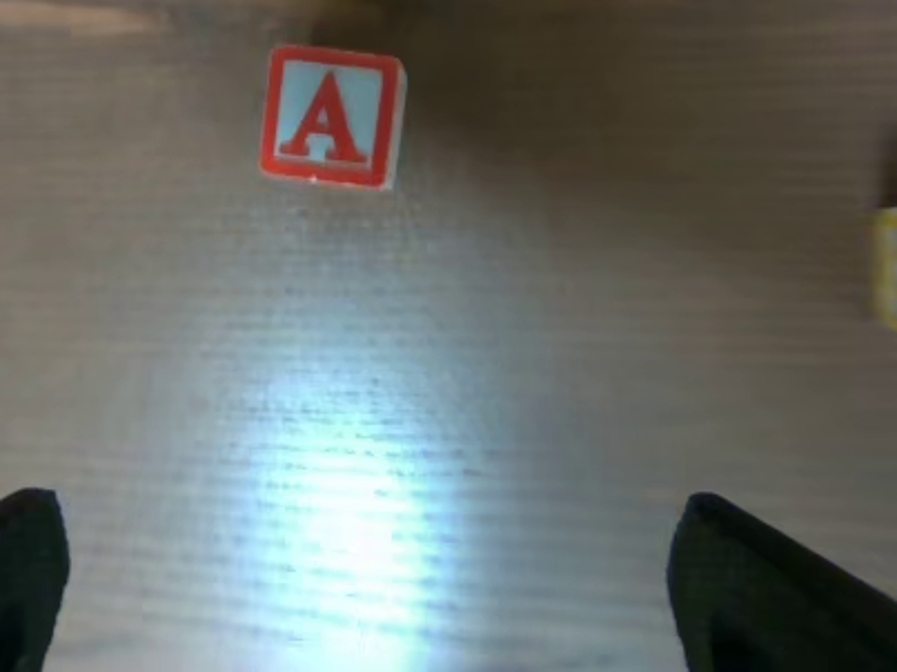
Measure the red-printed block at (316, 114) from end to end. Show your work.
Physical size: about 3.1 cm
Endpoints: (265, 109), (400, 124)
Apparent size = sqrt((400 - 265)^2 + (124 - 109)^2) = 136 px
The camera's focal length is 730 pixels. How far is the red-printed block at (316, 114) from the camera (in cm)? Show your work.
Distance = focal length * physical size / apparent size = 730 * 3.1 / 136 = 16.6 cm
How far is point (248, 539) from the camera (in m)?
0.213
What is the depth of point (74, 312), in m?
0.208
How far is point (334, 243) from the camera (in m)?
0.198
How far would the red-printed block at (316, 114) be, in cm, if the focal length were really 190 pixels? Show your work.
Distance = focal length * physical size / apparent size = 190 * 3.1 / 136 = 4.3 cm
